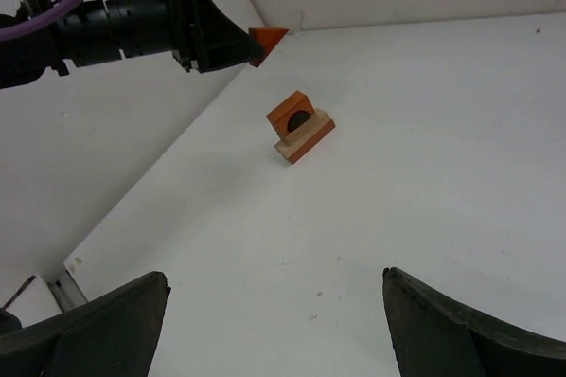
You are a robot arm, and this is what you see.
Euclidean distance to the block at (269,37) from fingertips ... 38 cm.
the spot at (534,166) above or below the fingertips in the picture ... Above.
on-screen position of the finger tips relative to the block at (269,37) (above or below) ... Below.
